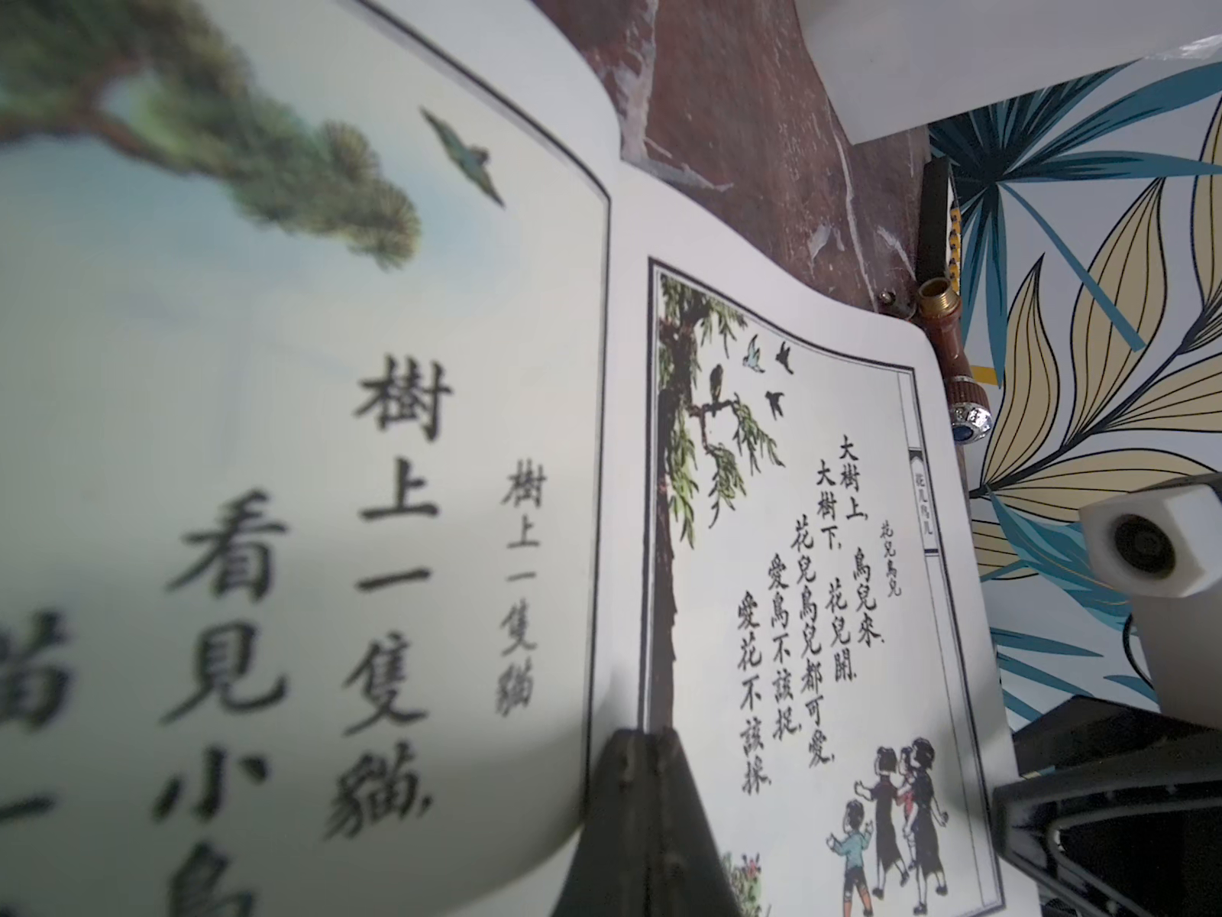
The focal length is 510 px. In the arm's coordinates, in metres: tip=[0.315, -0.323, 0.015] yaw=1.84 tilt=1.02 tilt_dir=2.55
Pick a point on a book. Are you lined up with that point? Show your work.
Book: pixel (410, 469)
Spot straight below the gripper: (640, 746)
Error right in the picture: about -0.045 m
Error up in the picture: about 0.045 m
Picture right, in the arm's axes = (cos(yaw), sin(yaw)) = (cos(1.84), sin(1.84)) = (-0.266, 0.964)
Picture up, in the arm's axes = (-sin(yaw), cos(yaw)) = (-0.964, -0.266)
Move = error right * picture right + error up * picture up = -0.045 * (-0.266, 0.964) + 0.045 * (-0.964, -0.266) = (-0.031, -0.055) m
Target = tip + move = (0.315, -0.323) + (-0.031, -0.055) = (0.284, -0.378) m
Length of the move = sqrt((-0.031)^2 + (-0.055)^2) = 0.063 m
Lined up (within 0.02 m)? 0.063 >= 0.02, so no
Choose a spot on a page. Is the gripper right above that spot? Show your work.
Page: pixel (807, 651)
Spot straight below the gripper: (640, 746)
Error right in the picture: about 0.067 m
Error up in the picture: about 0.004 m
Picture right, in the arm's axes = (cos(yaw), sin(yaw)) = (cos(1.84), sin(1.84)) = (-0.266, 0.964)
Picture up, in the arm's axes = (-sin(yaw), cos(yaw)) = (-0.964, -0.266)
Move = error right * picture right + error up * picture up = 0.067 * (-0.266, 0.964) + 0.004 * (-0.964, -0.266) = (-0.022, 0.064) m
Target = tip + move = (0.315, -0.323) + (-0.022, 0.064) = (0.293, -0.259) m
Length of the move = sqrt((-0.022)^2 + 0.064^2) = 0.068 m
Lined up (within 0.02 m)? 0.068 >= 0.02, so no
